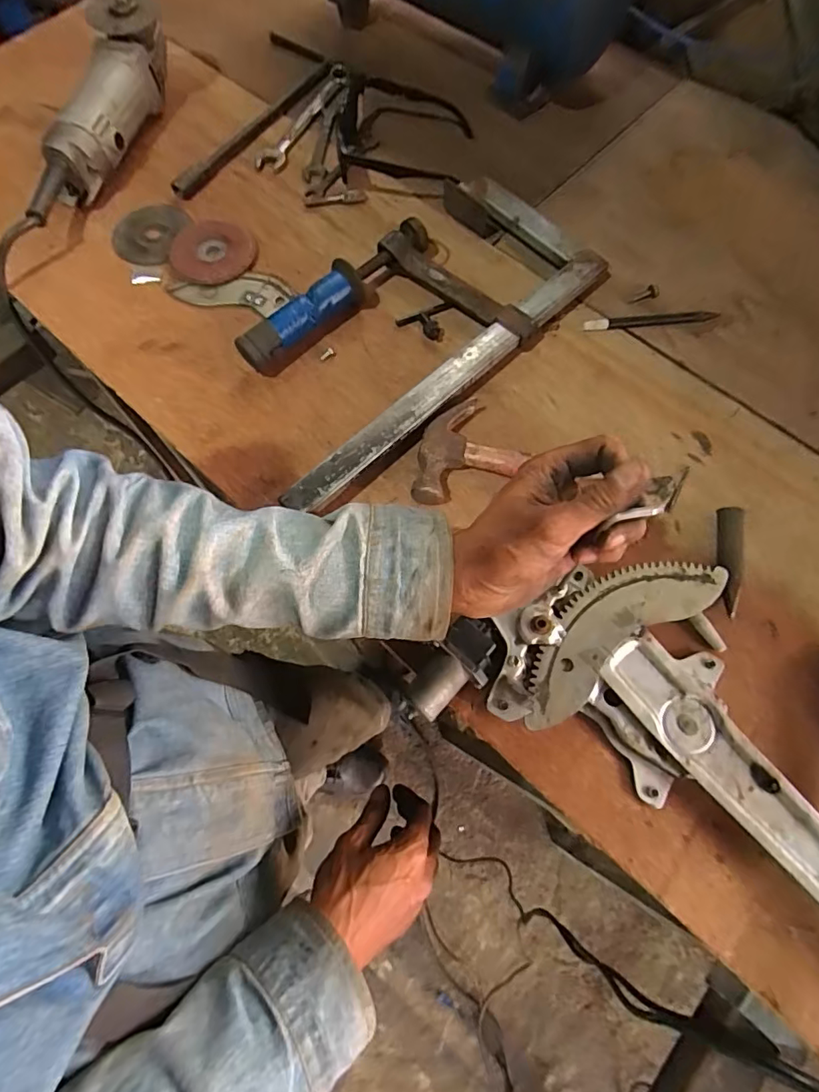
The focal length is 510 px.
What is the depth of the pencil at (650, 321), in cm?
49.9
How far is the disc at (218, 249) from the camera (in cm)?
53.4
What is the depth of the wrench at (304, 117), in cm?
59.9
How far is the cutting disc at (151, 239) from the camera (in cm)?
54.8
